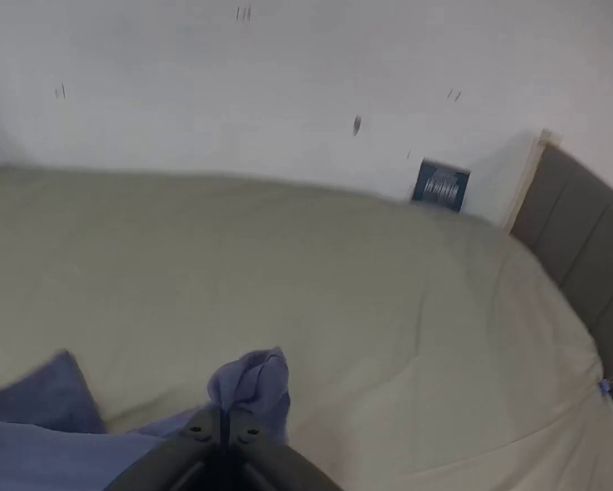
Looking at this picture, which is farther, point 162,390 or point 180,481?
point 162,390

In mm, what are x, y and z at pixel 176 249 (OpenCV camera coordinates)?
(-247, 5, 572)

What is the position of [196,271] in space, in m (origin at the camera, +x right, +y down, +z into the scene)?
(-0.193, 0.044, 0.532)

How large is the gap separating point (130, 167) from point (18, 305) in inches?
27.13

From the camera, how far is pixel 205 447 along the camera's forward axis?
73 mm

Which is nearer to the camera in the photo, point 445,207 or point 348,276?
point 348,276

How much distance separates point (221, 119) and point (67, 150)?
60.6cm

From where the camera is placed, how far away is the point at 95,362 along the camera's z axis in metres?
0.343

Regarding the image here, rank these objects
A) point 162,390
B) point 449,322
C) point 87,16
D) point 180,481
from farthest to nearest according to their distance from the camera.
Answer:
1. point 87,16
2. point 449,322
3. point 162,390
4. point 180,481

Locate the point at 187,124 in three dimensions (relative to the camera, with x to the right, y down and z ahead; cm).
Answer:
(-34.3, -37.6, 87.8)

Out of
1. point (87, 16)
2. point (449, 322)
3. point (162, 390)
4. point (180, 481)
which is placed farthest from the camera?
point (87, 16)

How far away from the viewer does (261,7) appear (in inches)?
27.47

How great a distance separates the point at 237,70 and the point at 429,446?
0.933 m

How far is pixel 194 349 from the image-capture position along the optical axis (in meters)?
0.401

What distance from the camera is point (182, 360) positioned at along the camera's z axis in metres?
0.383

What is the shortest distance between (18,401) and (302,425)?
14.88 inches

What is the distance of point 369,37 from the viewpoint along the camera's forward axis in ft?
2.445

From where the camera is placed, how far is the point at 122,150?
0.909 meters

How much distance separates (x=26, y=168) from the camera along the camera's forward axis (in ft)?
2.874

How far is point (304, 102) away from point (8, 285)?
0.853m

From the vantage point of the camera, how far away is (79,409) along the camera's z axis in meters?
0.282

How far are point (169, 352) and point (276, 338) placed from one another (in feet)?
0.509

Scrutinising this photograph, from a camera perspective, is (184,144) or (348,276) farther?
(184,144)
